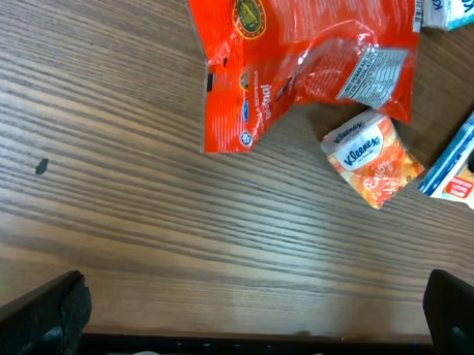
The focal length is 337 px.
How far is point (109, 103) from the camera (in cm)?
20.8
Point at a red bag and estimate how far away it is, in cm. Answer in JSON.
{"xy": [299, 55], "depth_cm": 18.0}
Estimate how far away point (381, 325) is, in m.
0.44
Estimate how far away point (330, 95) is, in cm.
20.9
